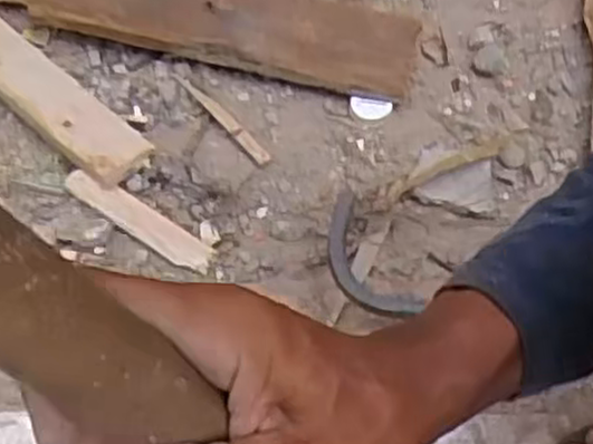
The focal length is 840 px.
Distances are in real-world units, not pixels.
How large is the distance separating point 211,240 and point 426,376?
448 mm

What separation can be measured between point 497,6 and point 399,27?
0.365ft

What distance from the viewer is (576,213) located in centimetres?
32.6

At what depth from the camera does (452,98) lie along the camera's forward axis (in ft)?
2.572

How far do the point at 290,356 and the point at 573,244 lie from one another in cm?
13.0

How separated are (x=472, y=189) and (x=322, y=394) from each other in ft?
1.645

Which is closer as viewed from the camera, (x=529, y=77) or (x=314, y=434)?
(x=314, y=434)

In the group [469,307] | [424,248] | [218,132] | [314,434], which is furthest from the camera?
[218,132]

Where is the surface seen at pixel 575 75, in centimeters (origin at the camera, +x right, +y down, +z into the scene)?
(26.9, -14.2, 79.6)

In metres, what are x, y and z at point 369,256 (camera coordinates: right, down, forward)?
(0.060, 0.028, 0.692)

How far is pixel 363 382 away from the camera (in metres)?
0.252

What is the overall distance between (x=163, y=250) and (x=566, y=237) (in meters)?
0.445

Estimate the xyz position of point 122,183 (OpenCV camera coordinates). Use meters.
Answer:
(-0.153, -0.034, 0.740)

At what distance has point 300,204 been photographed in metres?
0.739

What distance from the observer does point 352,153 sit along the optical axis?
0.761 meters

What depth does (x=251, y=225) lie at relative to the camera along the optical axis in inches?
28.66

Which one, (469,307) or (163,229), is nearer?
(469,307)

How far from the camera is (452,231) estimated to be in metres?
0.705

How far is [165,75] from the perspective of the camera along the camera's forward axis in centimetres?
81.4

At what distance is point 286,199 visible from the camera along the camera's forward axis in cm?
74.4

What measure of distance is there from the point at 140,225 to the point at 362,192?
0.194m

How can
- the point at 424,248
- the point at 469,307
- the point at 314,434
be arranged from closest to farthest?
the point at 314,434, the point at 469,307, the point at 424,248

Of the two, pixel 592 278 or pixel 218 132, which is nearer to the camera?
pixel 592 278
